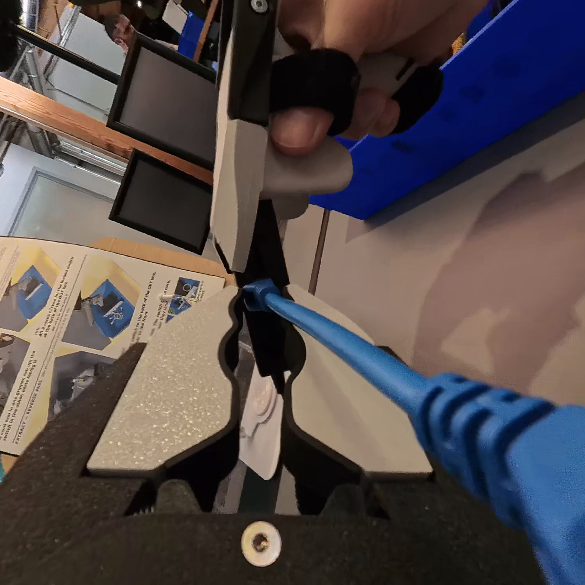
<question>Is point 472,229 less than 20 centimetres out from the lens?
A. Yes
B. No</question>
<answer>B. No</answer>
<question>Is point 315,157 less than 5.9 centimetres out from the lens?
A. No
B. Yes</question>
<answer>A. No</answer>
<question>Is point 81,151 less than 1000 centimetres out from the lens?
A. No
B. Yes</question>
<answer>B. Yes</answer>
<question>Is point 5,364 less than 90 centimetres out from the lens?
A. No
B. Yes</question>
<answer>B. Yes</answer>
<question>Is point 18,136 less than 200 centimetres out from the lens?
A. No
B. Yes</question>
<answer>A. No</answer>
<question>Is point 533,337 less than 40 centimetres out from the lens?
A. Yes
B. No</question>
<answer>A. Yes</answer>
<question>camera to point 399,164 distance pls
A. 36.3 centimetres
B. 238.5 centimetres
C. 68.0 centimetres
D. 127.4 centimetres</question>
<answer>A. 36.3 centimetres</answer>
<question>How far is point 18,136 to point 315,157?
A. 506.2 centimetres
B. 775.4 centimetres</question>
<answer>A. 506.2 centimetres</answer>
